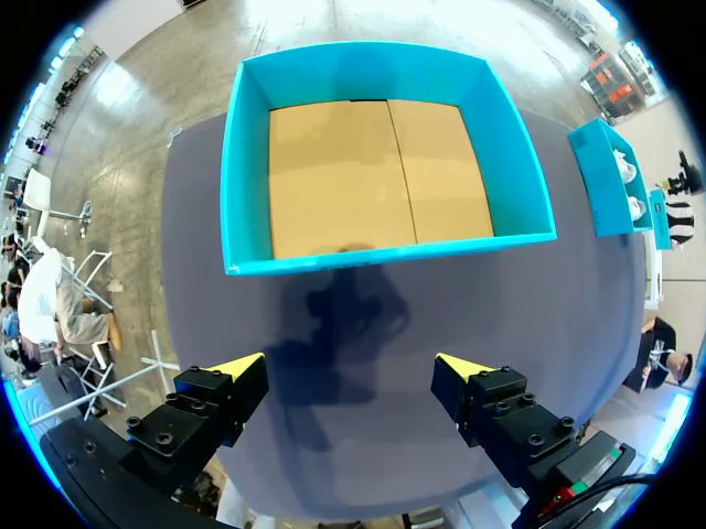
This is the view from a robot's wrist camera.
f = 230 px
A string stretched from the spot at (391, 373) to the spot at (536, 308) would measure 31.2 cm.
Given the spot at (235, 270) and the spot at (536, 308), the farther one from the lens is the spot at (536, 308).
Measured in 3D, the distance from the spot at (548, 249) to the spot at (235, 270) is 53.1 cm.
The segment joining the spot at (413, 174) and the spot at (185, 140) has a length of 45.2 cm.
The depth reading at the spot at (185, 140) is 33.4 cm.
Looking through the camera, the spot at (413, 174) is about 33.6 cm away.
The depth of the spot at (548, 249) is 34.7 cm.
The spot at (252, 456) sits 32.9 cm from the camera.
